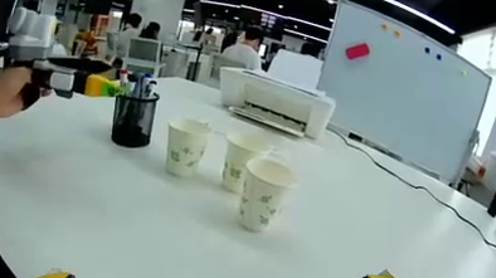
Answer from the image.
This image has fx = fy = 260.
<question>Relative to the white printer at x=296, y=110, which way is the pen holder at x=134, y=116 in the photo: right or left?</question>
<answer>left</answer>
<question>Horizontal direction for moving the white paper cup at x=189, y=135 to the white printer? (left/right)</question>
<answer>right</answer>
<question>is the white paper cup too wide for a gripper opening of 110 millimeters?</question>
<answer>no</answer>
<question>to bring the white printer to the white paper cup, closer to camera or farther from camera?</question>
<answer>closer</answer>
